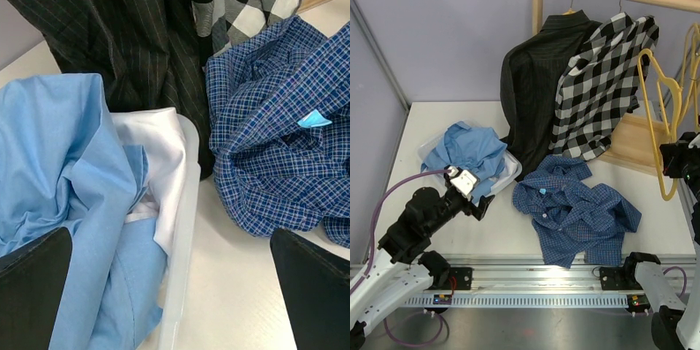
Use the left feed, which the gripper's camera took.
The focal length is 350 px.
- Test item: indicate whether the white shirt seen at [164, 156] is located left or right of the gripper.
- left
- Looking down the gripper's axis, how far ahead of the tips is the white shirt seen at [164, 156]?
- 0.149 meters
